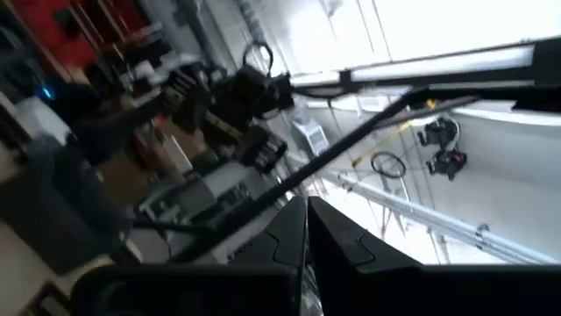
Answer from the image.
What is the range offset of pixel (145, 132) behind pixel (337, 245)? (in meters) 2.04 m.
Who is nearer to the camera, pixel (48, 69) or pixel (367, 15)? Pixel (48, 69).
Pixel (532, 217) — depth? (in meters) 2.34 m.
What's the depth of pixel (159, 30) in this frame? (in meters) 3.85 m.
What's the depth to pixel (100, 70)? (in meters) 2.68 m.
distance pixel (367, 15) and pixel (48, 69)
(in meters) 2.69 m.
Now find how far pixel (337, 245) is from pixel (159, 30). (in meters) 4.51 m.
